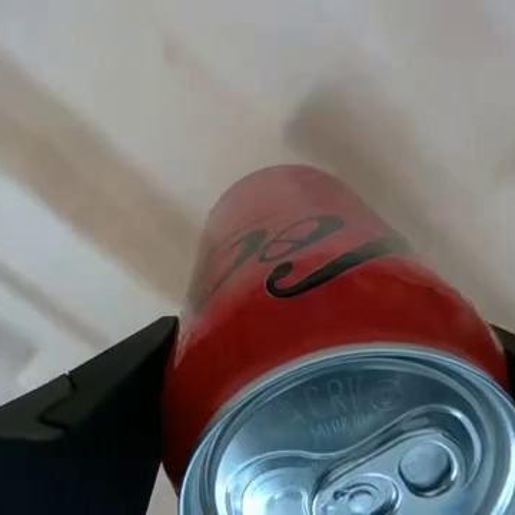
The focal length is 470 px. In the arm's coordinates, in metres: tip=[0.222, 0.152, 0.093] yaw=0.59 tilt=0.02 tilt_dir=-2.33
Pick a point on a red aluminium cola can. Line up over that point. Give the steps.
Red aluminium cola can: at (344, 386)
Going straight down, the gripper lands at: (328, 338)
Gap right in the picture ≈ -0.002 m
Gap up in the picture ≈ 0.016 m (measured parallel to the ground, though from here the point appears below the landing spot)
Picture right, in the arm's axes = (cos(yaw), sin(yaw)) = (cos(0.59), sin(0.59)) = (0.831, 0.556)
Picture up, in the arm's axes = (-sin(yaw), cos(yaw)) = (-0.556, 0.831)
Move = gap right × picture right + gap up × picture up = -0.002 × (0.831, 0.556) + 0.016 × (-0.556, 0.831) = (-0.011, 0.012) m
Goal = tip + move = (0.222, 0.152) + (-0.011, 0.012) = (0.211, 0.164) m
Distance to move = √((-0.011)² + 0.012²) = 0.016 m
Already lined up (within 0.02 m)? 0.016 < 0.02, so yes
